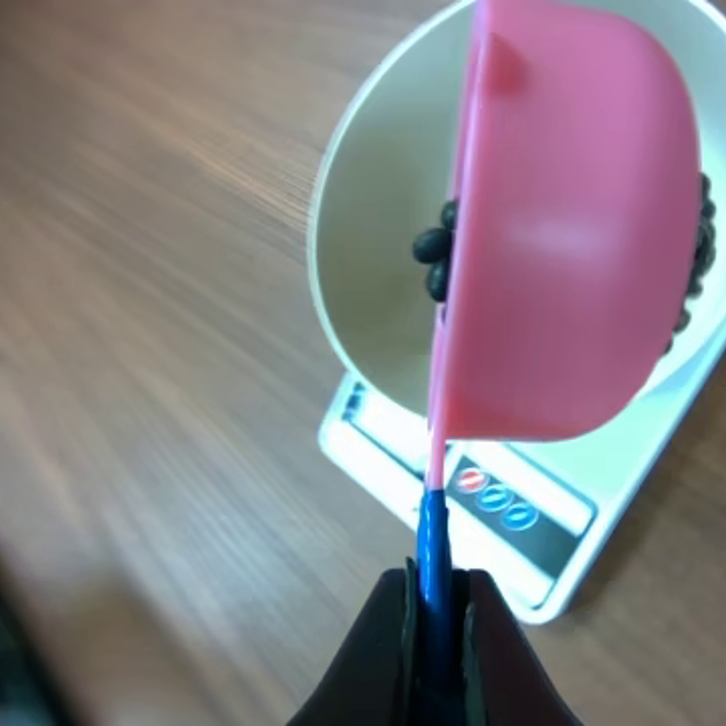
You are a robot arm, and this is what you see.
how far to the scale at [537, 495] from the fingertips
It's 19.6 cm.

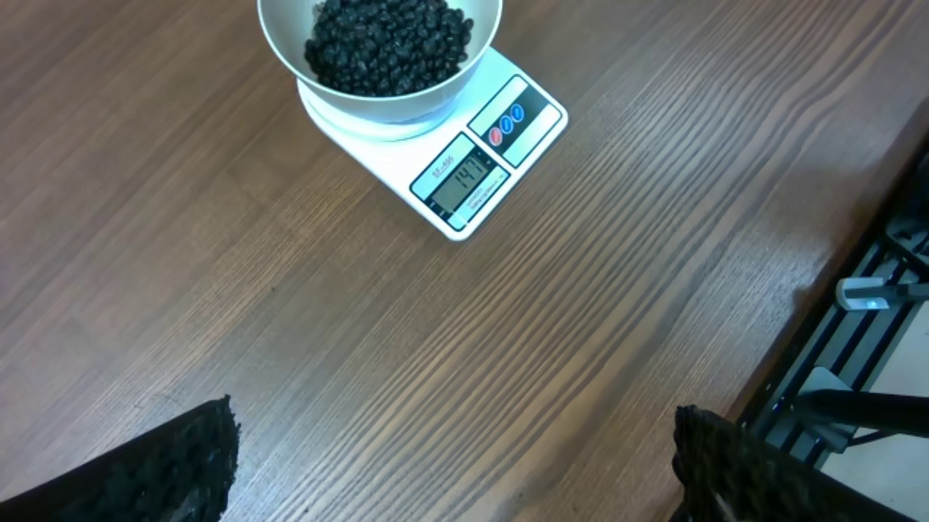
how far to the white bowl at [430, 99] from the fingertips
It's 27.0 cm.

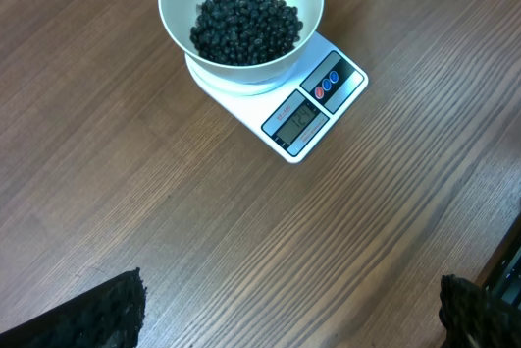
how far to the scale at [288, 107] from the fingertips
It's 31.3 cm.

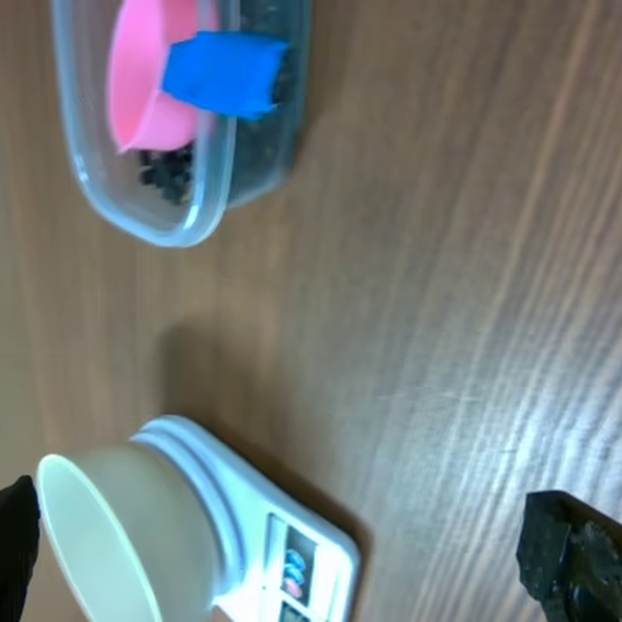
how far to the pink scoop at [152, 121] from the fingertips
It's 20.6 cm.

